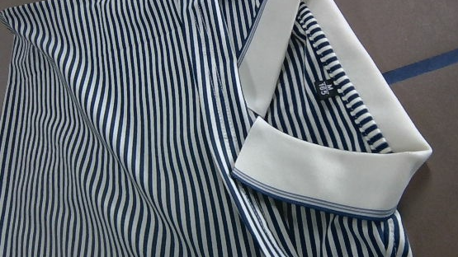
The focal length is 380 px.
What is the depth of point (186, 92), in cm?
32.0
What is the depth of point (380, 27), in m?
0.282
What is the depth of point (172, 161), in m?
0.293
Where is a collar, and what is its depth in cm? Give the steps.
Pixel: (295, 170)
Opposite edges: (233, 168), (379, 72)
Span in the image = √((379 - 233)² + (168 - 72)²) = 175 px
Actual span ≈ 12.0 cm
Depth = focal length · actual span / span in the image = 380 · 12.0 / 175 = 26.1 cm
